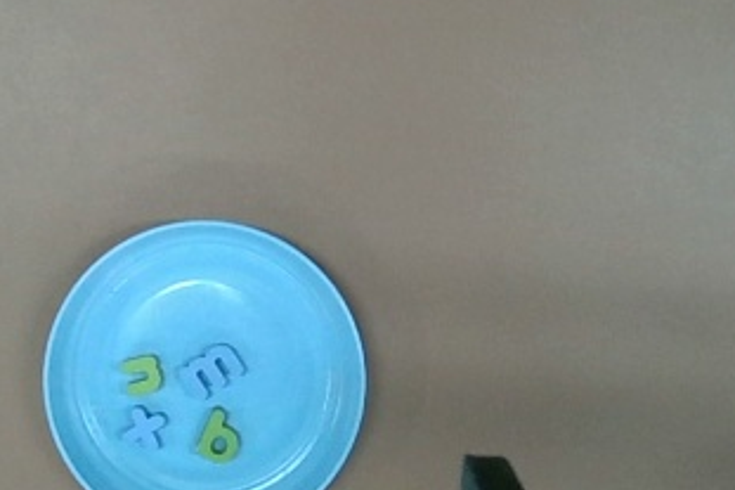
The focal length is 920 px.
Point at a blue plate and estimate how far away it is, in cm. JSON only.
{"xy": [95, 439], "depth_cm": 58.4}
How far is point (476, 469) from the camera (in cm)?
14.3
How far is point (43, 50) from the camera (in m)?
0.596
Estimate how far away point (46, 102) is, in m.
0.595
